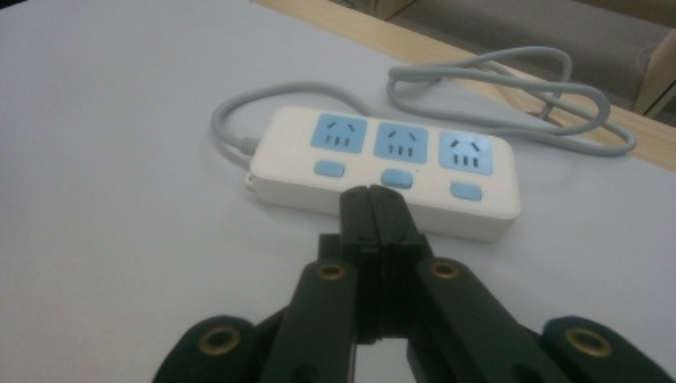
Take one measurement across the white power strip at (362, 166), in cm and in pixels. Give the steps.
Physical size ≈ 16.7 cm
Edge pixels: (255, 147), (519, 194)
Size in pixels = sqrt((519 - 255)^2 + (194 - 147)^2) = 268 px
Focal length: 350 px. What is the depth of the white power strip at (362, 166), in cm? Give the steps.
Distance from the camera = focal length * physical size / size in pixels = 350 * 16.7 / 268 = 21.8 cm
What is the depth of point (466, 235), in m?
0.22
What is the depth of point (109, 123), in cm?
28.1
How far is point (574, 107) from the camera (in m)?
0.30
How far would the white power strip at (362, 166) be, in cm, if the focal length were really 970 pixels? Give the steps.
Distance from the camera = focal length * physical size / size in pixels = 970 * 16.7 / 268 = 60.4 cm
